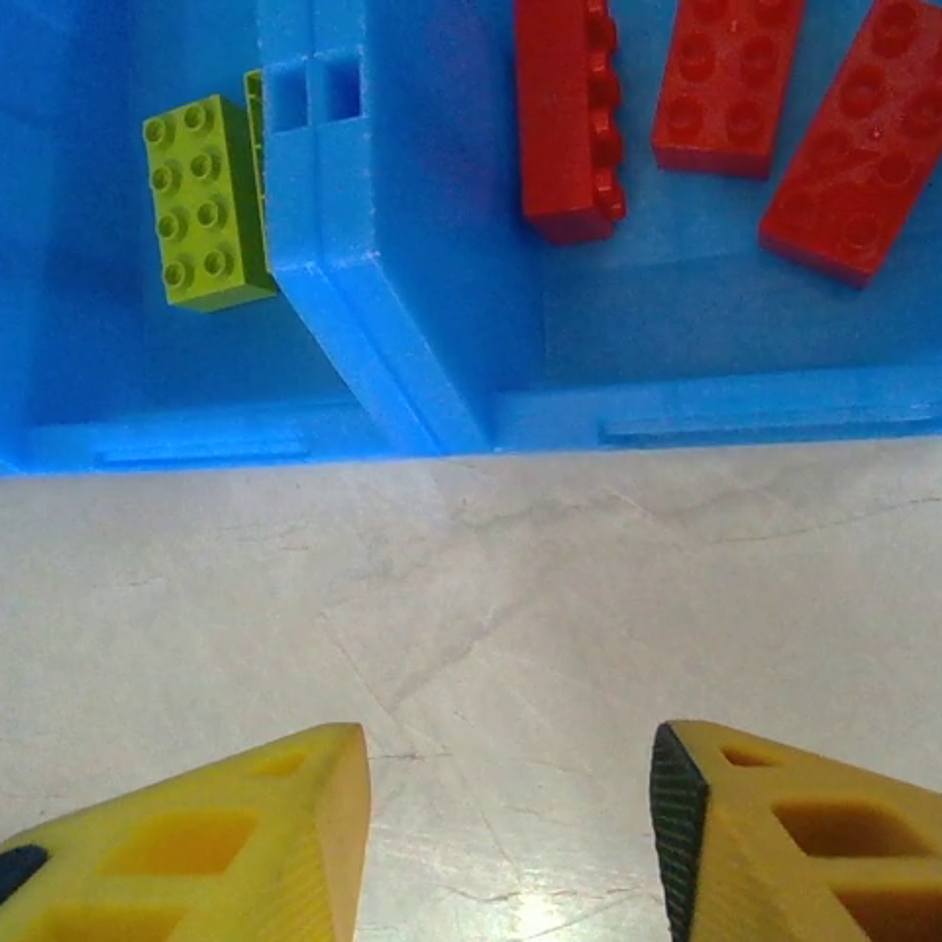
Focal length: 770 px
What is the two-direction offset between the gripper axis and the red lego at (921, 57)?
Right: 10 centimetres and up: 8 centimetres

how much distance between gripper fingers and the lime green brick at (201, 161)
23 centimetres

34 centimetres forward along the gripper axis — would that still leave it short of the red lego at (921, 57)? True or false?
False

